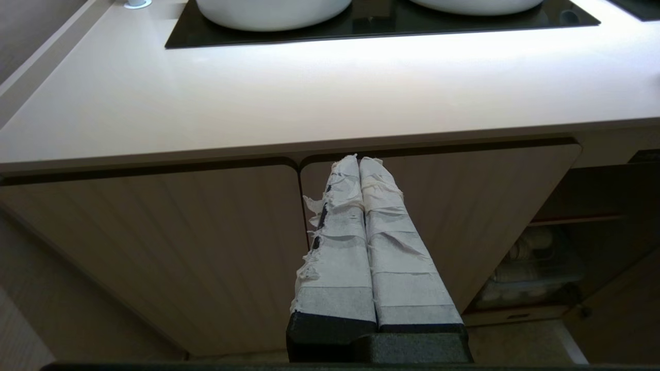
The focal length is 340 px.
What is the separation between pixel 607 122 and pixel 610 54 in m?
0.203

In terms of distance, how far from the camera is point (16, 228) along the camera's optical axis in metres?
0.584

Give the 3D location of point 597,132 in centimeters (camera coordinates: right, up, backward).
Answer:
(38.5, 8.2, -47.9)

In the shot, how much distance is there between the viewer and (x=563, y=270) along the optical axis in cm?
103.9

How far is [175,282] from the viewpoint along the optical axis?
2.313ft

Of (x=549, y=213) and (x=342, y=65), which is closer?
(x=342, y=65)

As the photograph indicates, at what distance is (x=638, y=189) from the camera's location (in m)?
0.841

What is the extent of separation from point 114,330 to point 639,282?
1.337 metres

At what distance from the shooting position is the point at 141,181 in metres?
0.467

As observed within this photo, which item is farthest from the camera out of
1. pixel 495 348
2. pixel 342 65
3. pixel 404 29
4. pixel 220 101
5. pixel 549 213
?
pixel 495 348

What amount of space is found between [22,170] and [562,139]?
746 mm

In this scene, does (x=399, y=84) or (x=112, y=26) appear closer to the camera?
(x=399, y=84)

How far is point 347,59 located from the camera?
0.577 metres

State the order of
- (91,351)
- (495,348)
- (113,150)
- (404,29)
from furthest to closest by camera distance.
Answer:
(495,348)
(91,351)
(404,29)
(113,150)

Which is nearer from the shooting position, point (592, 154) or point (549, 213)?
point (592, 154)

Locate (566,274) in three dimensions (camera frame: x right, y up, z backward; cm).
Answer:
(73.0, -26.0, -102.8)

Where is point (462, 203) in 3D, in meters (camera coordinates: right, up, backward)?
(0.227, -0.023, -0.571)

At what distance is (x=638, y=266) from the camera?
86.6 centimetres

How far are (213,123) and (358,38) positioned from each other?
0.328 metres

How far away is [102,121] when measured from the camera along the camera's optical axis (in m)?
0.483

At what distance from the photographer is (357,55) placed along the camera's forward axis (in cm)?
58.7

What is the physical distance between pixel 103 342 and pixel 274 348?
1.649 feet

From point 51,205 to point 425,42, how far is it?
2.182ft
